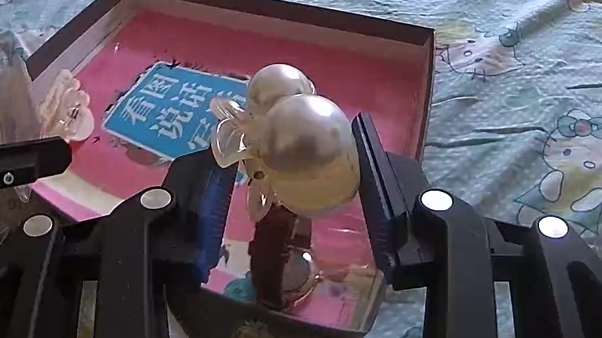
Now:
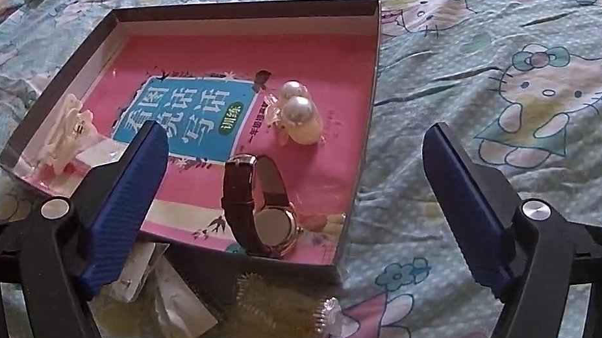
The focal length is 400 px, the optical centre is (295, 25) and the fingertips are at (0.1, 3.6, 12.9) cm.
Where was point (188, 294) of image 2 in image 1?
[179, 334]
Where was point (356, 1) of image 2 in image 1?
[403, 26]
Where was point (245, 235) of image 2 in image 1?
[258, 274]
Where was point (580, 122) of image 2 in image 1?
out of view
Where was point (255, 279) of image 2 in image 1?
[260, 328]
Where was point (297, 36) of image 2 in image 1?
[330, 50]
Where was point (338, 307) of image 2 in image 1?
out of view
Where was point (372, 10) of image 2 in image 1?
[422, 39]
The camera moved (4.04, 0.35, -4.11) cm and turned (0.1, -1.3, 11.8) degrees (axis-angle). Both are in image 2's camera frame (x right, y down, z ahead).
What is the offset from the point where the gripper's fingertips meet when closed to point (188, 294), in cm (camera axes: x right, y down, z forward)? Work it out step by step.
Same point in image 1: (179, 334)
Lens distortion: too large to triangulate
Estimated depth ≈ 18.2 cm
Right of the camera ≈ -6.0 cm
Down from the camera ≈ 15.2 cm
Offset = (right, down, depth) − fingertips = (-6.0, 15.2, 18.2) − (0.1, 3.6, 12.9) = (-6.1, 11.6, 5.3) cm
Is that point where the fingertips would close? no
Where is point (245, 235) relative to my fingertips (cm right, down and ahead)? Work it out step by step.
Same point in image 1: (258, 274)
Lens distortion: too large to triangulate
Estimated depth ≈ 18.6 cm
Right of the camera ≈ -2.6 cm
Down from the camera ≈ 10.9 cm
Offset = (right, down, depth) − fingertips = (-2.6, 10.9, 18.6) − (0.1, 3.6, 12.9) = (-2.7, 7.3, 5.7) cm
Is that point where the fingertips would close? no
